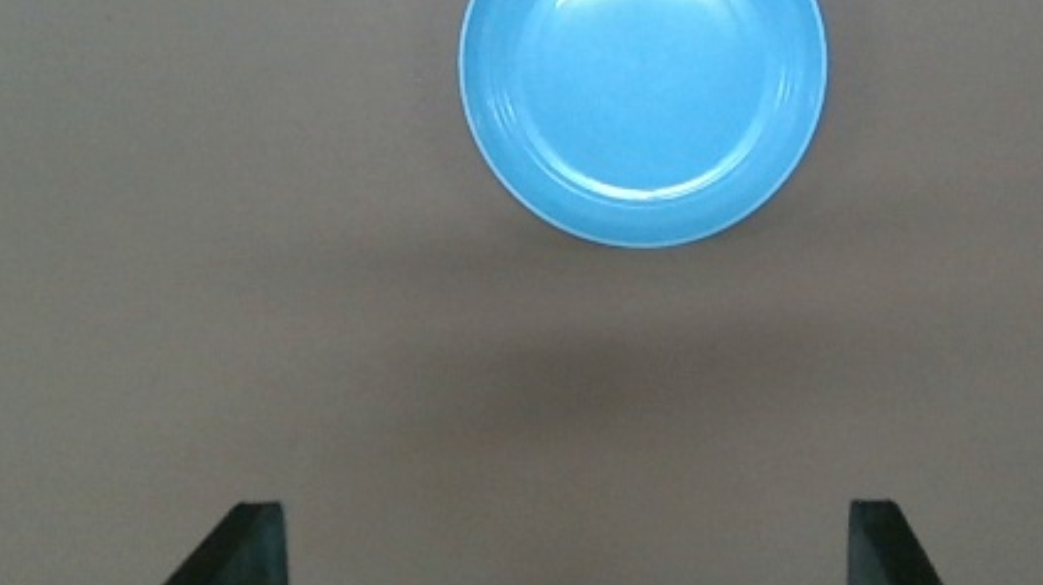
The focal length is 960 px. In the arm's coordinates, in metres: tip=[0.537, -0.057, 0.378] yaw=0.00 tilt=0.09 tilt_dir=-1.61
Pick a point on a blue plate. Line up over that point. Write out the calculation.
Blue plate: at (640, 50)
Going straight down, the gripper lands at: (614, 152)
Error right in the image: about 0.016 m
Error up in the image: about 0.057 m
Image right, in the arm's axes = (cos(yaw), sin(yaw)) = (cos(0.00), sin(0.00)) = (1.000, 0.000)
Image up, in the arm's axes = (-sin(yaw), cos(yaw)) = (0.000, 1.000)
Move = error right * image right + error up * image up = 0.016 * (1.000, 0.000) + 0.057 * (0.000, 1.000) = (0.016, 0.057) m
New position = tip + move = (0.537, -0.057) + (0.016, 0.057) = (0.553, 0.000) m
Length of the move = sqrt(0.016^2 + 0.057^2) = 0.059 m
Already lined up (within 0.02 m)? 0.059 >= 0.02, so no
